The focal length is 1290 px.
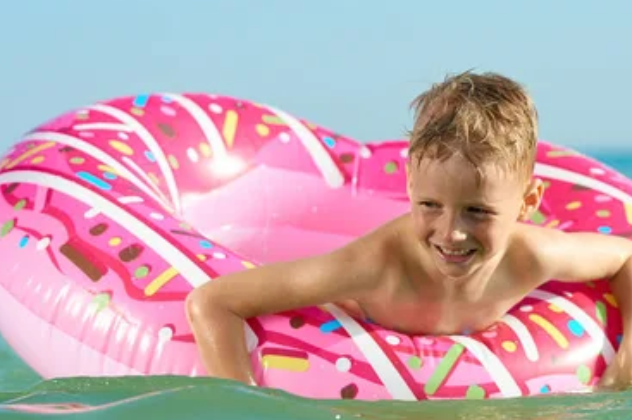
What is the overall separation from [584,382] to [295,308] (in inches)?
30.8

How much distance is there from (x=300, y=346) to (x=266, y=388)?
154mm

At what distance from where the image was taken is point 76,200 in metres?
3.70

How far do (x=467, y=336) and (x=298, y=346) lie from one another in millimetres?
454

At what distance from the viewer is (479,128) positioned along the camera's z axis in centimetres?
294

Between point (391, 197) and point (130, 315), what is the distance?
1442mm

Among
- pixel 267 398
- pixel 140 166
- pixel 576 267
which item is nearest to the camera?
pixel 267 398

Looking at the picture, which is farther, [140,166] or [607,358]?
[140,166]

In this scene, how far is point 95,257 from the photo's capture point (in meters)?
3.50

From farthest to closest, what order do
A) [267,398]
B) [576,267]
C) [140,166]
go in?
1. [140,166]
2. [576,267]
3. [267,398]

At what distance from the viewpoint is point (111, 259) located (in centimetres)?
347

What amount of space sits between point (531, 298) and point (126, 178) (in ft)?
4.21

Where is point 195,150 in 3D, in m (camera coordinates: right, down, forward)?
(-0.41, -0.20, 4.47)

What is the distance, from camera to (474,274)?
3.28 metres

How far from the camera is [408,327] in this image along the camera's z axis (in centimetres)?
331

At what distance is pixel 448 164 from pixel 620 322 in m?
0.87

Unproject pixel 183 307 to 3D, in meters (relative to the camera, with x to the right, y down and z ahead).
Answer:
(-0.33, 0.25, 3.27)

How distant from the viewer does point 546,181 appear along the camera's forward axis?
4.16 m

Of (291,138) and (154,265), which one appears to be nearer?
(154,265)

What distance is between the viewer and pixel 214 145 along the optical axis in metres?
4.52

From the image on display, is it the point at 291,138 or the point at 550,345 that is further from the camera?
the point at 291,138

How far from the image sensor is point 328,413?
286cm

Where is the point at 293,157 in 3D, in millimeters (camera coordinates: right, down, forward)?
(-80, -187, 4632)
